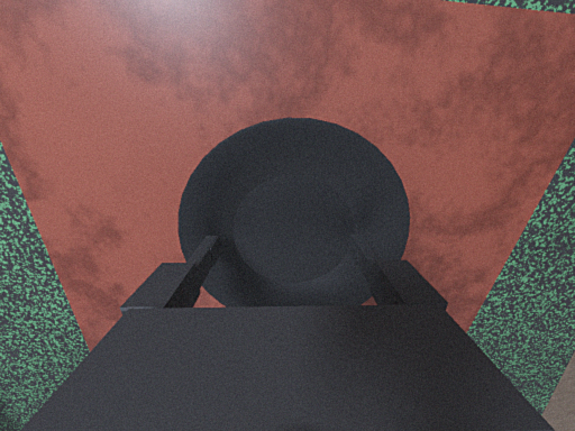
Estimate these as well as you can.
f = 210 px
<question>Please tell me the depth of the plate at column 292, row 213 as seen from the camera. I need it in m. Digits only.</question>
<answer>0.177</answer>
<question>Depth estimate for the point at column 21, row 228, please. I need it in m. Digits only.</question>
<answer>0.185</answer>
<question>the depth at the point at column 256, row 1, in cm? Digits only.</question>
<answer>12.8</answer>
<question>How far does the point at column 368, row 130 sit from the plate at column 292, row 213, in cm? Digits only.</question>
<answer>8.6</answer>
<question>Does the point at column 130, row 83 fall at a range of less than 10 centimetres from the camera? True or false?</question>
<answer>False.</answer>
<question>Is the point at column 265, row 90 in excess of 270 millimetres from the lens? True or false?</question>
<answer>False.</answer>
